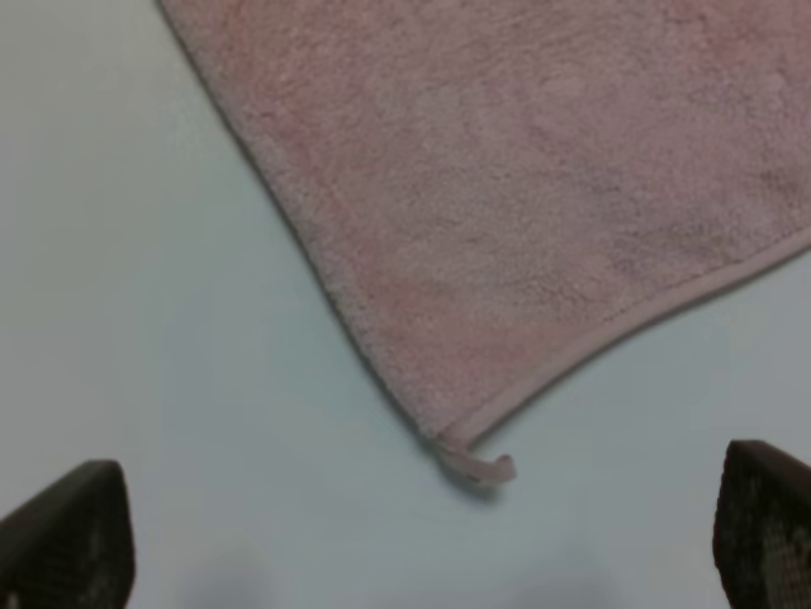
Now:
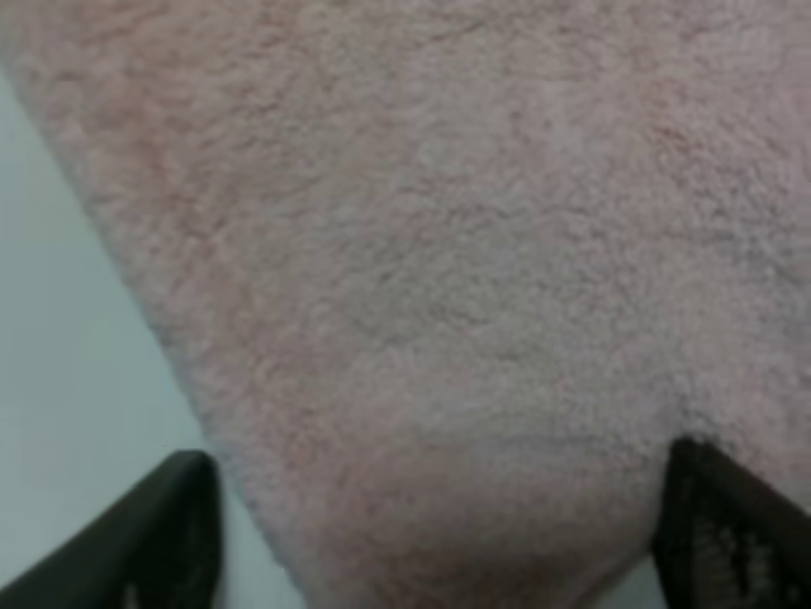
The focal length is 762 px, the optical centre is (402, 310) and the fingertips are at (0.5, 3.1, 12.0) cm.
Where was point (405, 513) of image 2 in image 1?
[427, 324]
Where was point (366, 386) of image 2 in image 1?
[405, 260]
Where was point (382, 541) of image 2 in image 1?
[414, 336]
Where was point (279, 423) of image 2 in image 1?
[365, 276]
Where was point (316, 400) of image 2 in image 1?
[382, 266]
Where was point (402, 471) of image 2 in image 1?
[424, 303]
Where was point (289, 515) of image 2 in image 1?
[371, 321]
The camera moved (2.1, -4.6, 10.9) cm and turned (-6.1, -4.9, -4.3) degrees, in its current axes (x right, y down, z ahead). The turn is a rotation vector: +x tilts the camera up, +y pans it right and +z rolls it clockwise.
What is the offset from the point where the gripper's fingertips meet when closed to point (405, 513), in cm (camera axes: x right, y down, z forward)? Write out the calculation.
Same point in image 1: (427, 324)
Lens distortion: small
Corrected for the turn = (427, 324) rotated by (6.1, 4.9, 4.3) degrees = (495, 247)
Shift in y = 247 - 513 = -266 px
Pixels from centre = 247 - 310 = -63 px
Depth = (focal length · move down - pixels from centre · move ahead) / shift = (762 · (-4.6) - (-63) · 10.9) / (-266) = (-3505.2 - (-686.7)) / (-266) = -2818.5 / (-266) = 10.6 cm
Right of the camera = (x - centre x) · depth / focal length = (405 - 402) · 10.6 / 762 = 0.0 cm
Down from the camera = (y - centre y) · depth / focal length = (513 - 310) · 10.6 / 762 = 2.8 cm
Offset = (right, down, depth) - fingertips = (0.0, 2.8, 10.6) - (0.5, 3.1, 12.0) = (-0.5, -0.3, -1.4) cm
Between the fingers? yes
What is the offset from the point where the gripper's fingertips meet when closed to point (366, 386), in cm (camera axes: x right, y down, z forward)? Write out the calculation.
Same point in image 1: (405, 260)
Lens distortion: small
Corrected for the turn = (405, 260) rotated by (6.1, 4.9, 4.3) degrees = (478, 180)
Shift in y = 180 - 386 = -206 px
Pixels from centre = 180 - 310 = -130 px
Depth = (focal length · move down - pixels from centre · move ahead) / shift = (762 · (-4.6) - (-130) · 10.9) / (-206) = (-3505.2 - (-1417)) / (-206) = -2088.2 / (-206) = 10.1 cm
Right of the camera = (x - centre x) · depth / focal length = (366 - 402) · 10.1 / 762 = -0.5 cm
Down from the camera = (y - centre y) · depth / focal length = (386 - 310) · 10.1 / 762 = 1.0 cm
Offset = (right, down, depth) - fingertips = (-0.5, 1.0, 10.1) - (0.5, 3.1, 12.0) = (-1.0, -2.1, -1.9) cm
Between the fingers? no
